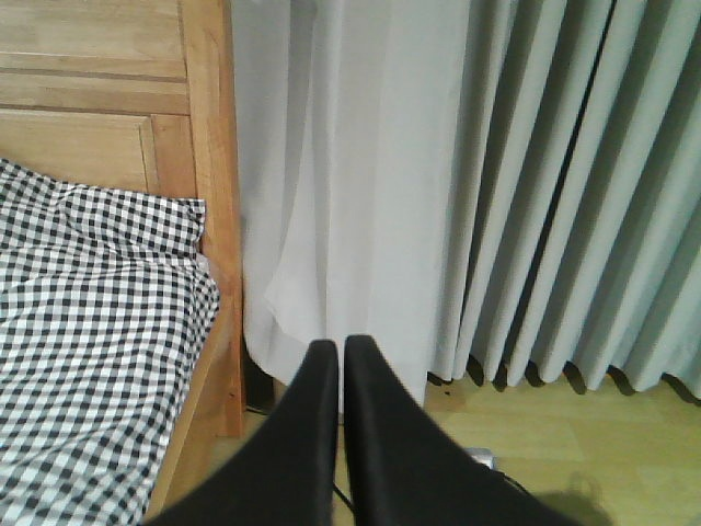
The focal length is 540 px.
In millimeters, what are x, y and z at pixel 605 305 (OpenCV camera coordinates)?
(644, 155, 1327)

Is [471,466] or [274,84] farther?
[274,84]

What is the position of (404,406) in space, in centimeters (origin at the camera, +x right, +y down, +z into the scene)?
(1.1, 2.7, 8.8)

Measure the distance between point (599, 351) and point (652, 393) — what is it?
0.775 feet

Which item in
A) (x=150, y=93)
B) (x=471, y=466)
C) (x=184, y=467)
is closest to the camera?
(x=471, y=466)

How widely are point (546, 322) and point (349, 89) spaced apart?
0.806 meters

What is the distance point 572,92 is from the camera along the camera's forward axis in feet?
3.411

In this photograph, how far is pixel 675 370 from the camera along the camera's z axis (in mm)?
1437

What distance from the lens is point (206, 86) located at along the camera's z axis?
85.2cm

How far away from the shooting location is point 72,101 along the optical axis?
2.868 ft

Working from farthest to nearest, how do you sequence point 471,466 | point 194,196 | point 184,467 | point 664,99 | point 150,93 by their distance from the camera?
point 664,99 > point 194,196 > point 150,93 > point 184,467 > point 471,466

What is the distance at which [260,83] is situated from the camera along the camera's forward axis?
0.982 m

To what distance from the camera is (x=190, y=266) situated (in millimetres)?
907

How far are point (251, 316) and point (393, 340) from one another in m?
0.302

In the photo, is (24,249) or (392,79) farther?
(392,79)

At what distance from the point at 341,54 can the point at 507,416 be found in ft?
3.173

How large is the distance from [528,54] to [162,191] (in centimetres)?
70.6

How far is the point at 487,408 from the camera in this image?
1376 mm

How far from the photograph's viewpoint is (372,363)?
10.4cm

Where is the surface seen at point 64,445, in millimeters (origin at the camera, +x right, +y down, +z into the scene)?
(-286, 212, 570)

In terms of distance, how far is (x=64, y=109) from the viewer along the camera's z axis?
88.0cm

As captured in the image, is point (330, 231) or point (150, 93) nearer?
point (150, 93)

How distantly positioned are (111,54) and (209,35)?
0.159 m
